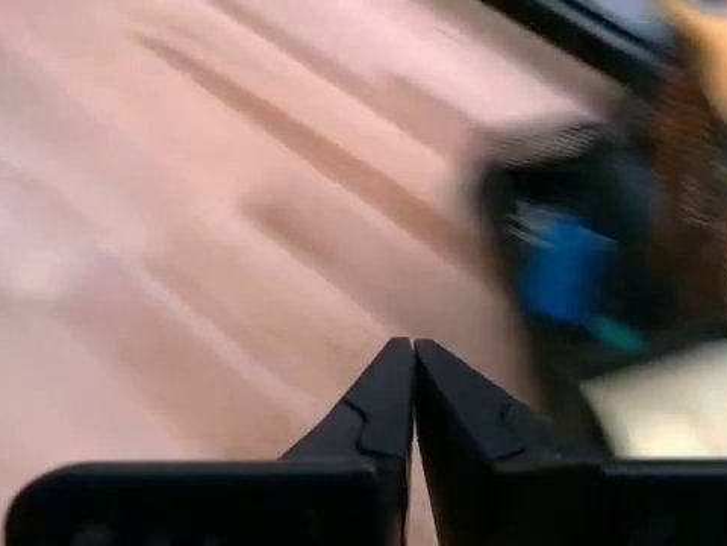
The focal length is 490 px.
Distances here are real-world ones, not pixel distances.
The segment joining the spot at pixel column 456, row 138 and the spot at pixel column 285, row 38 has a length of 10.6 centimeters.
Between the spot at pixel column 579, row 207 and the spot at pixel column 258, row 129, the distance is 15.9 centimeters.
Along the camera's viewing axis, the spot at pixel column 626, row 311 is 21.7 centimeters out.
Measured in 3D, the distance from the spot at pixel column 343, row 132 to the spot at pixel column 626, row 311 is 15.8 centimeters.
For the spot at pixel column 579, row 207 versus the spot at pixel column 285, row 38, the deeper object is the spot at pixel column 285, row 38.
